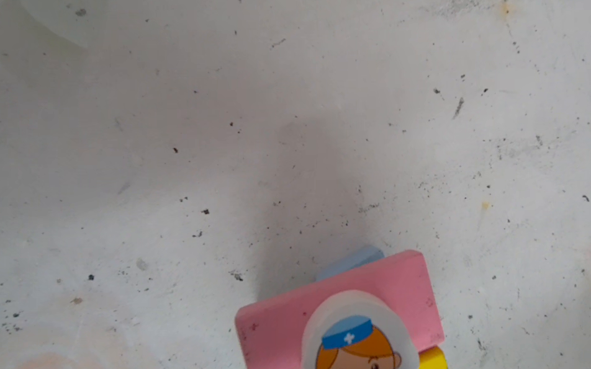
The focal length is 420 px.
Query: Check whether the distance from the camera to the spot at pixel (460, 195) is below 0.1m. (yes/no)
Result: no
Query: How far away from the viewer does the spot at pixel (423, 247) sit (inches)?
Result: 8.0in
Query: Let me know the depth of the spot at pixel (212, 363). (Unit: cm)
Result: 20.2cm
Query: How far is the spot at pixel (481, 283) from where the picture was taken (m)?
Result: 0.202m
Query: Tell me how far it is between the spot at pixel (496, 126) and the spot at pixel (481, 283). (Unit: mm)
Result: 78mm
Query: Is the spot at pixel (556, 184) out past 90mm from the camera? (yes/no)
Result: yes
